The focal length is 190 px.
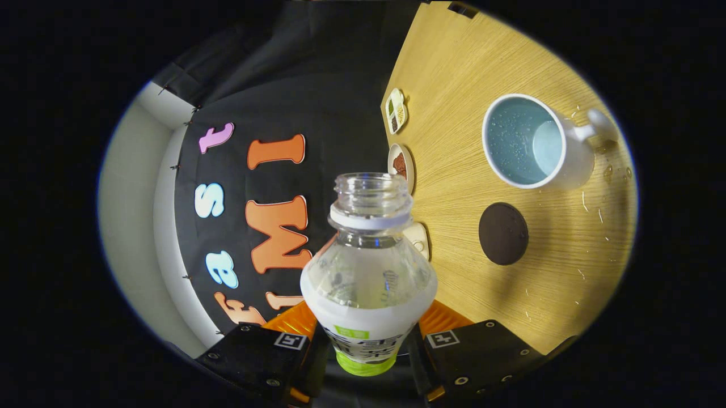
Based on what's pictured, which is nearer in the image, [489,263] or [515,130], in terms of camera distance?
[515,130]

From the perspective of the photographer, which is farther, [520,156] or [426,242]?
[426,242]

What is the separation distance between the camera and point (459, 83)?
0.240m

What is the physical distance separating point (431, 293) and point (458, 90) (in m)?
0.385

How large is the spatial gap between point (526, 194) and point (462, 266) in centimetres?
20.8

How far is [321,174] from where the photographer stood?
737 mm

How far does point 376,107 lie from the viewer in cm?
76.9

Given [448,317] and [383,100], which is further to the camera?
[383,100]

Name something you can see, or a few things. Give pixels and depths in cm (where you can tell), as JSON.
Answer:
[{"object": "wooden table", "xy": [454, 73]}, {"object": "white mug", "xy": [531, 141]}, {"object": "clear plastic bottle", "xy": [367, 266]}, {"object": "round dark brown coaster", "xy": [503, 233], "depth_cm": 22.4}]

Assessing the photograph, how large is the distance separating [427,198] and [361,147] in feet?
1.490

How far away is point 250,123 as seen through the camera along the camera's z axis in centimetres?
73.2

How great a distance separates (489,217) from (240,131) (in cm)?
111.4

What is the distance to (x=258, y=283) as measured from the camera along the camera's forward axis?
694mm

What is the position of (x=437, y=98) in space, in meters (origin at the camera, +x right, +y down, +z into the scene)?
(0.156, -0.293, 0.324)

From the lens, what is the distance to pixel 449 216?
36.3cm

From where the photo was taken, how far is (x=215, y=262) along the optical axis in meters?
0.682

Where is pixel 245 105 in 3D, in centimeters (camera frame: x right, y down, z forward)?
(-71.8, -71.7, 73.3)

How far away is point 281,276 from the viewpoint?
2.307 ft
